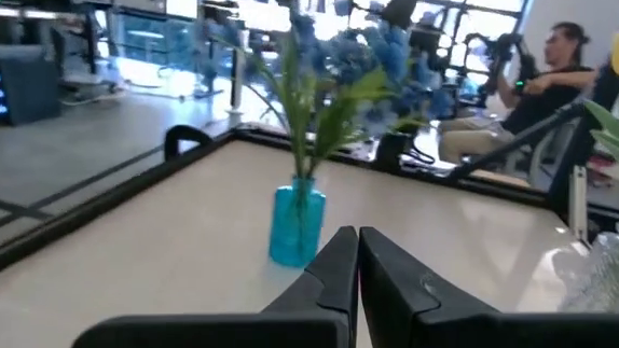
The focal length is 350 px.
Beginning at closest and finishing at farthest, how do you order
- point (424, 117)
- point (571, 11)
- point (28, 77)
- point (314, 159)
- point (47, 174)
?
point (424, 117)
point (314, 159)
point (47, 174)
point (28, 77)
point (571, 11)

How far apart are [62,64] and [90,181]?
84.62 inches

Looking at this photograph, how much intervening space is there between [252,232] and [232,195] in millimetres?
116

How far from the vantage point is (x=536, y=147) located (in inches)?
27.67

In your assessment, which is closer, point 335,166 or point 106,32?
point 335,166

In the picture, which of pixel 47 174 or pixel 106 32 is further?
pixel 106 32

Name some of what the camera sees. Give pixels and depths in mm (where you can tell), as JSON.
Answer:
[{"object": "person", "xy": [537, 77]}, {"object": "blue vase", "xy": [297, 223], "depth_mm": 420}]

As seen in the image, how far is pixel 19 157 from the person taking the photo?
241.2cm

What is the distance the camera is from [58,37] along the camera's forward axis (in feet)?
11.622

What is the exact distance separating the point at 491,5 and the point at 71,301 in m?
4.465

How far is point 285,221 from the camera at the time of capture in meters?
0.421

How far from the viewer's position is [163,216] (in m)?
0.503

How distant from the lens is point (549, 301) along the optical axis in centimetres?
43.6

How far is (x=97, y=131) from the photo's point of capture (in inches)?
119.35

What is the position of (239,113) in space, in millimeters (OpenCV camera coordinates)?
(-787, -685, 4029)

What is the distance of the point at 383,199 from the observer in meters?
0.652

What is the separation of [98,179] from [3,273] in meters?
2.179

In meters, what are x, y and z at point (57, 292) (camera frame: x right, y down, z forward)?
(-0.250, 0.118, 0.351)
